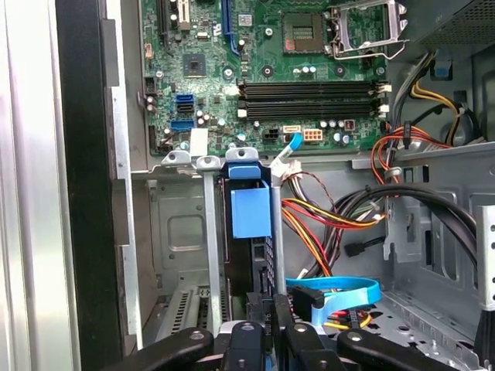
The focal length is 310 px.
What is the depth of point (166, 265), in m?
0.312
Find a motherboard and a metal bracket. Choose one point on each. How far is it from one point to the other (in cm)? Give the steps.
Motherboard: pixel (241, 69), depth ≈ 30.2 cm
Metal bracket: pixel (337, 15), depth ≈ 30.6 cm
Gap in the image plane ≈ 11.3 cm
Depth gap = 30.6 - 30.2 = 0.4 cm
Straight-line distance = √(gap in the image plane² + depth gap²) = √(11.3² + 0.4²) = 11.3 cm
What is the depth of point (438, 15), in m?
0.252
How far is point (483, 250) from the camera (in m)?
0.174
